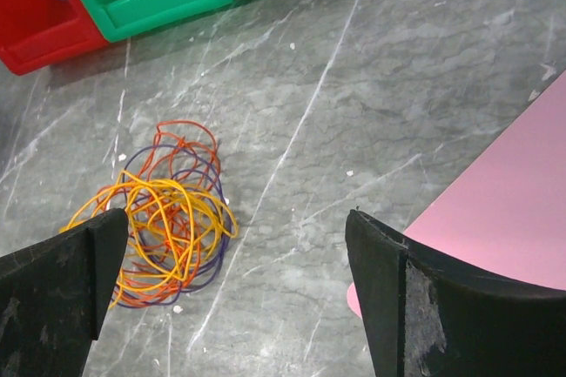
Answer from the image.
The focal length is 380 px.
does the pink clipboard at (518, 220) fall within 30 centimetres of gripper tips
yes
